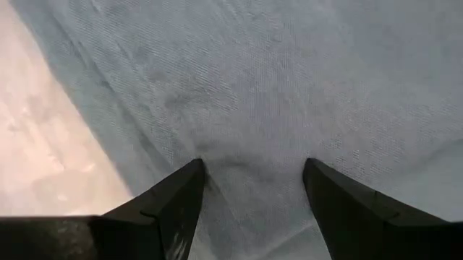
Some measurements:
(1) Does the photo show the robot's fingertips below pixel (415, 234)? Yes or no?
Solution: No
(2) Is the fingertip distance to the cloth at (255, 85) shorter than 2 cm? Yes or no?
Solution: No
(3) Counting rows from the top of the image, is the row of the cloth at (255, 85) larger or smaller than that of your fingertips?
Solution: Smaller
